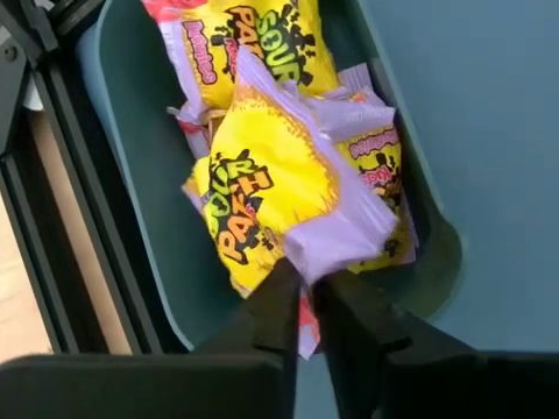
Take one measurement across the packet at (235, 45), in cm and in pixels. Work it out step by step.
True size ≈ 5.7 cm
Edges: (172, 60), (320, 26)
Size in the image = sqrt((320 - 172)^2 + (60 - 26)^2) = 152 px
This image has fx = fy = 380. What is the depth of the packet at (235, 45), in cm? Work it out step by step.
Depth = focal length * true size / size in the image = 380 * 5.7 / 152 = 14.2 cm
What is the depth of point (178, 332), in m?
0.135
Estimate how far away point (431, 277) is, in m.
0.151
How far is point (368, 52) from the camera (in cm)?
14.5
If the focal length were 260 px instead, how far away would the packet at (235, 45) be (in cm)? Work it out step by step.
Depth = focal length * true size / size in the image = 260 * 5.7 / 152 = 9.8 cm
